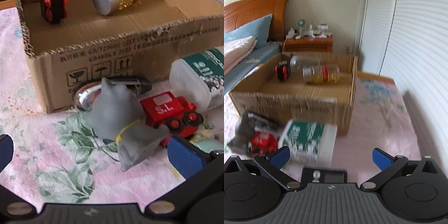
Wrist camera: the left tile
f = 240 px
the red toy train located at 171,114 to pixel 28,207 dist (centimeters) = 17.7
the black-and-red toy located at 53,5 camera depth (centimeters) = 30.0
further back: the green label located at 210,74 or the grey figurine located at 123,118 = green label
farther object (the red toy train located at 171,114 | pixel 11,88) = pixel 11,88
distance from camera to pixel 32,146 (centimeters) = 22.2
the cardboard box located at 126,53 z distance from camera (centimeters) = 22.5
